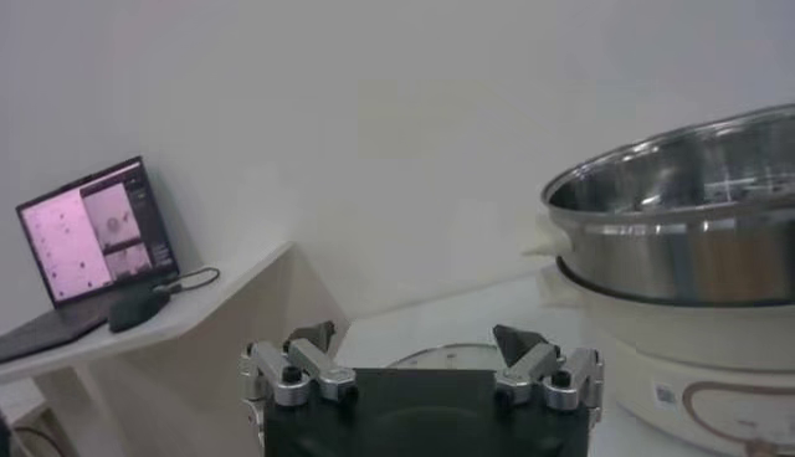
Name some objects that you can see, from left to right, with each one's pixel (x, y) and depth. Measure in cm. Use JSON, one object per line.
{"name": "black laptop", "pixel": [97, 241], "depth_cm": 87.5}
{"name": "black computer mouse", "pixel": [131, 312], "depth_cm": 57.5}
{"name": "white electric steamer pot", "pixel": [678, 246], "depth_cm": 27.8}

